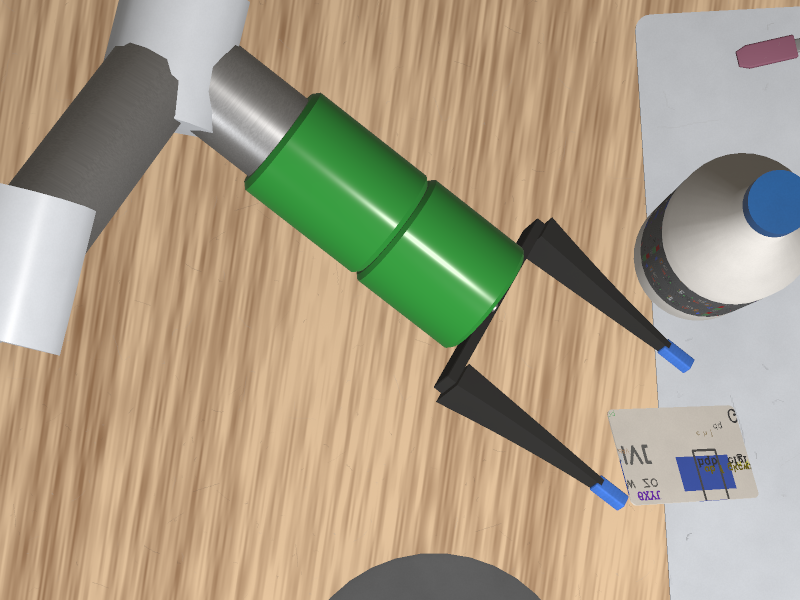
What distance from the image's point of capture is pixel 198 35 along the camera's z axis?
1.16 m

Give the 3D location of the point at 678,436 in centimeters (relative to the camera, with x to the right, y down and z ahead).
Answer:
(15.0, 7.4, 124.6)

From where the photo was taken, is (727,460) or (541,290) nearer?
(727,460)

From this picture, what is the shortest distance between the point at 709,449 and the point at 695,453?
0.034 ft

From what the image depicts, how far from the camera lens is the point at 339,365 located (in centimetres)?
137.5

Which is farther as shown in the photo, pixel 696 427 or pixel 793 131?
pixel 793 131

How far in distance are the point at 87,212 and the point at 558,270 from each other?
11.21 inches

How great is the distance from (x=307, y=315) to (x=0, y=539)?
225mm

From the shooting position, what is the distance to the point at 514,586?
1.35m

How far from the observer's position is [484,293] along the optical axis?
1.19 meters

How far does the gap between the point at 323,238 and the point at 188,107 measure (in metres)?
0.10

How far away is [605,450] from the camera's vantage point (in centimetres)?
137.1

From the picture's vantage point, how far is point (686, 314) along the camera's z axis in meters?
1.34

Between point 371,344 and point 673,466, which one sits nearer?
point 673,466

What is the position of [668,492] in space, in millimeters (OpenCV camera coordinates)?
(142, 102, 1226)

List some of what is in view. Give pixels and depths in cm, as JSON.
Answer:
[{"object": "bottle", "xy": [722, 238], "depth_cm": 114.8}]

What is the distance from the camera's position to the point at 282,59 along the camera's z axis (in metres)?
1.39

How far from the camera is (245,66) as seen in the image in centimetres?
117.9
